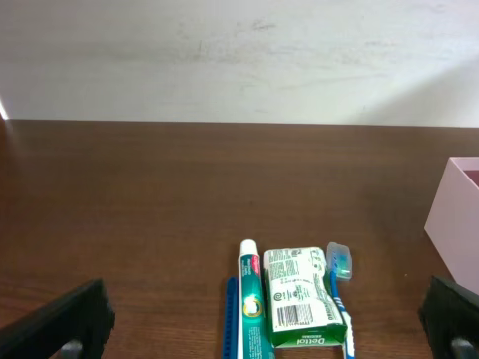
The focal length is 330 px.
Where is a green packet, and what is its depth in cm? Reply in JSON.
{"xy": [306, 324], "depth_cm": 23.4}
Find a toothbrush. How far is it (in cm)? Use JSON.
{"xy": [338, 252], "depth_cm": 32.0}
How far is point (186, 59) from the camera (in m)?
0.565
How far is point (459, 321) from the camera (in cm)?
7.8
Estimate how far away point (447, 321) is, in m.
0.083
